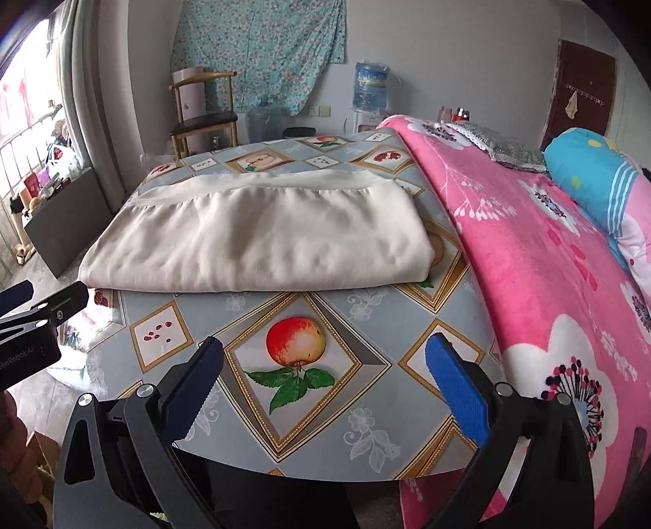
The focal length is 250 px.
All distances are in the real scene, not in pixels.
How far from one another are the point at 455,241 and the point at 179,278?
1.184 feet

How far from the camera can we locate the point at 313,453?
0.16 metres

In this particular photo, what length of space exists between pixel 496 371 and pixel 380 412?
130 mm

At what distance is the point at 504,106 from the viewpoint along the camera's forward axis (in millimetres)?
1573

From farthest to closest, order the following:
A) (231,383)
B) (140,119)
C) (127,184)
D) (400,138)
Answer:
(127,184)
(140,119)
(400,138)
(231,383)

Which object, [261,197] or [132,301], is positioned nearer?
[132,301]

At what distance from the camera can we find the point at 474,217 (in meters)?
0.36

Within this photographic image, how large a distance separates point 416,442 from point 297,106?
207.3 cm

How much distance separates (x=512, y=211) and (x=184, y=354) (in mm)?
574

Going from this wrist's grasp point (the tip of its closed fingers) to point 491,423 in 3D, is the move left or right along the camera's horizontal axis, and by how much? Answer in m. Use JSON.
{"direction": "right", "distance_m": 0.051}

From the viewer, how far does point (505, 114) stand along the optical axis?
163.1 cm

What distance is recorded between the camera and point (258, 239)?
29.0 centimetres

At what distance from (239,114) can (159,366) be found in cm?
204.3

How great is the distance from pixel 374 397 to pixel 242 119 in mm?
2086

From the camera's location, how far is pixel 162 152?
142.9 centimetres

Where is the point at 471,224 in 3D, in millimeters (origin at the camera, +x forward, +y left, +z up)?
(355, -245, 73)

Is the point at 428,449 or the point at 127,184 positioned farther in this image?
the point at 127,184

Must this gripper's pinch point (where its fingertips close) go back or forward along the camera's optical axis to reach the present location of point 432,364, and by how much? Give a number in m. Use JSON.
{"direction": "back", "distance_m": 0.028}

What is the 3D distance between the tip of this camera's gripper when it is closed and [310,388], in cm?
9.7

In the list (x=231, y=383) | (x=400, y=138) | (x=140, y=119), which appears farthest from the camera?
(x=140, y=119)

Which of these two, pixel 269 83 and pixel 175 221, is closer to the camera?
pixel 175 221

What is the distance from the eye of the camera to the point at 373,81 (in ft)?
4.55

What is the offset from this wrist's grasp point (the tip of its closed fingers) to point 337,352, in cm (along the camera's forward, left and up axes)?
(9.6, -1.3, -4.1)

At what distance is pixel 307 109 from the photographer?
1.73 metres

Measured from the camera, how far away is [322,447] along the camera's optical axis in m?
0.16

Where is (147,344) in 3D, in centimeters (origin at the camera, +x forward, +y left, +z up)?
(21.2, 18.8, -8.1)

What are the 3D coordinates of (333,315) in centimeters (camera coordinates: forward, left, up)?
(25.5, -1.0, -4.7)
